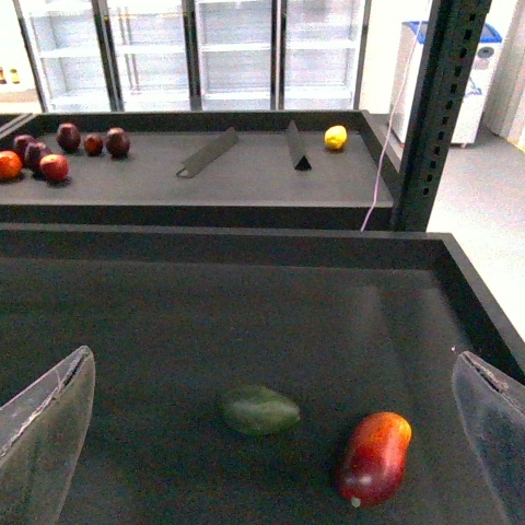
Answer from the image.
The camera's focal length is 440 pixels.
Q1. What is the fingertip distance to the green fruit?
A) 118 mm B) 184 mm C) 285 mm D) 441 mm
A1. D

